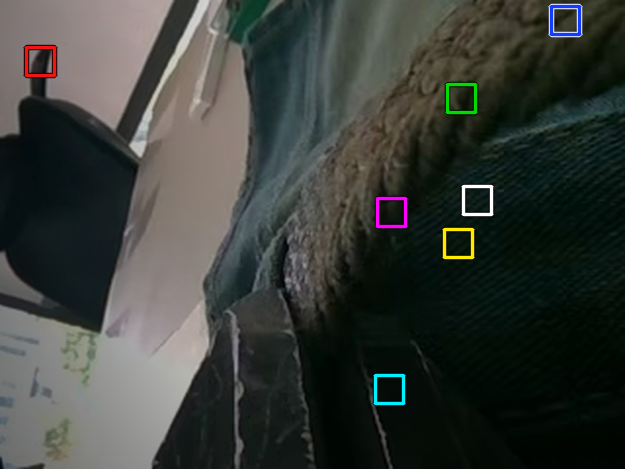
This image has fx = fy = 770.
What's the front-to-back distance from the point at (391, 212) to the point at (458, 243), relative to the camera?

Depth difference is 0.9 inches.

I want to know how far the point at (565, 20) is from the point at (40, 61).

Around 37.5 inches, point to point.

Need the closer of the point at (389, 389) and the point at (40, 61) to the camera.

Going with the point at (389, 389).

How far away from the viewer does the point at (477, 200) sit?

4.1 inches, roughly.

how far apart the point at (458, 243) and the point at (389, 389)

About 1.4 inches, straight-line.

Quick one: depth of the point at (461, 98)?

Estimated at 2.9 inches.

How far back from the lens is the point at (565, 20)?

The point at (565, 20) sits about 2.7 inches away.

